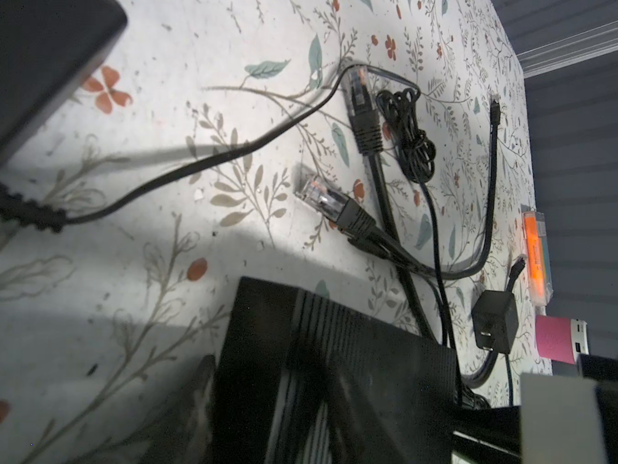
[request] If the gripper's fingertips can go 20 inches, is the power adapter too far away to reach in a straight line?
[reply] nope
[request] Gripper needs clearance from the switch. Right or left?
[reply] left
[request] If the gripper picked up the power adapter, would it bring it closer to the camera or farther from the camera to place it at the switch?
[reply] closer
